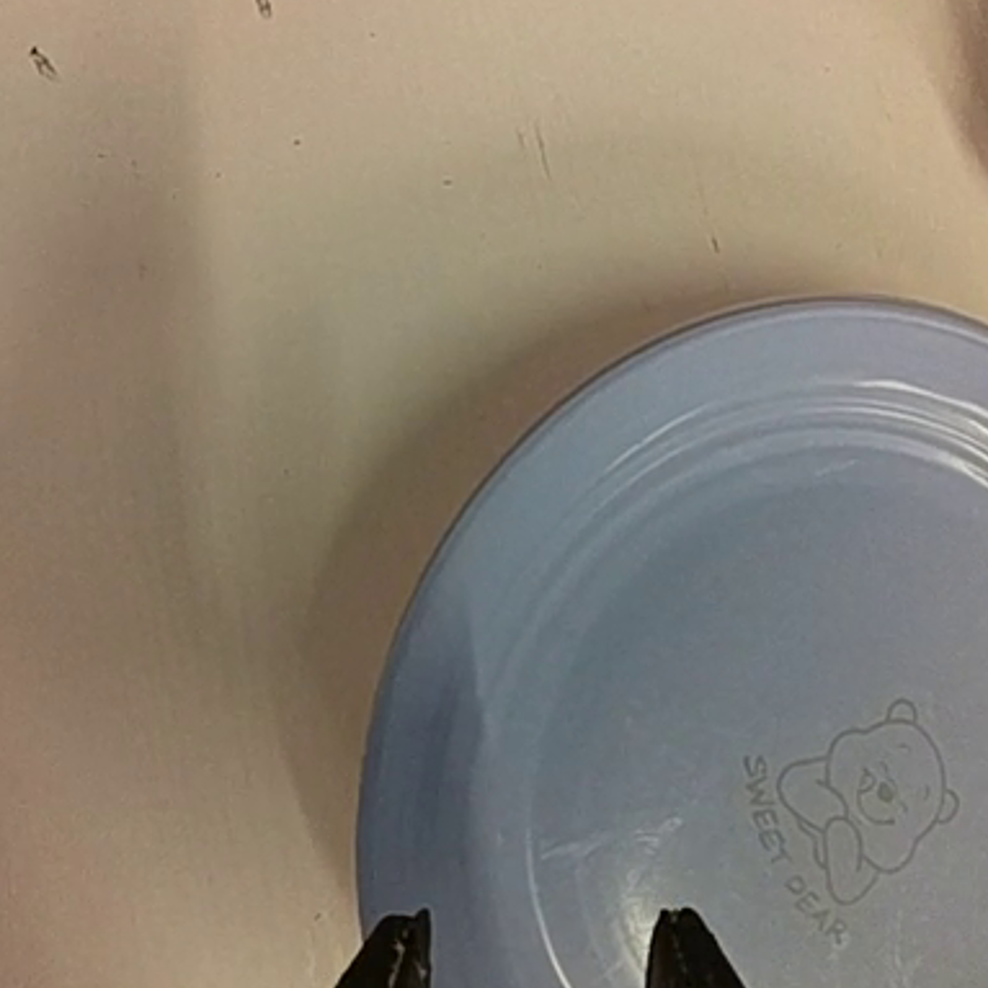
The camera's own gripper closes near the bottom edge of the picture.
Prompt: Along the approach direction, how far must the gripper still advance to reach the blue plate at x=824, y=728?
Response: 6.9 centimetres

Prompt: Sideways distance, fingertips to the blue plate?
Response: right 5.6 centimetres

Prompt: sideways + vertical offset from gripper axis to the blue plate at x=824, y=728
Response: right 5.6 centimetres, down 2.3 centimetres

